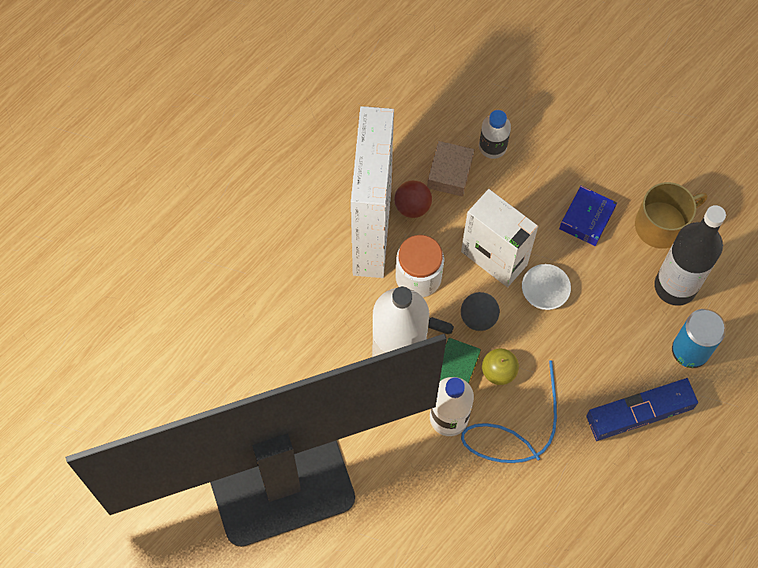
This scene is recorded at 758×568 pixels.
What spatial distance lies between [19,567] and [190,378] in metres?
0.414

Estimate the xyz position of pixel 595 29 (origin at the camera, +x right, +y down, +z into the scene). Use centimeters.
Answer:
(41.0, -48.1, 262.4)

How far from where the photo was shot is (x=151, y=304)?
2.412 metres

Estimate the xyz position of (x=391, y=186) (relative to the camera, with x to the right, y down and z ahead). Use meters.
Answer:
(0.022, -0.173, 2.468)

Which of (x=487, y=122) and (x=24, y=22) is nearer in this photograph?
(x=487, y=122)

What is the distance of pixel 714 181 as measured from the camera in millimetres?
2508

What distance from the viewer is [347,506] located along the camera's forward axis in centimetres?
227.3

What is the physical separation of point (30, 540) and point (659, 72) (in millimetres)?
1400

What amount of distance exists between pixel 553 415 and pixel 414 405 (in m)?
0.312

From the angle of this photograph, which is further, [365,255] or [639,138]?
[639,138]

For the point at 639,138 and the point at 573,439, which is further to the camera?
the point at 639,138

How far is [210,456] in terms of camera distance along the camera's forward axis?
2018 mm

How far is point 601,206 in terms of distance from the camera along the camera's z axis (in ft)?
8.058

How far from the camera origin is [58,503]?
2.282 metres

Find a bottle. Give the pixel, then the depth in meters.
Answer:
(494, 135), 2.447 meters

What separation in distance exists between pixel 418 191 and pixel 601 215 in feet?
1.070

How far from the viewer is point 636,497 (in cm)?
229.3

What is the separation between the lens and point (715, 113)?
255.9cm
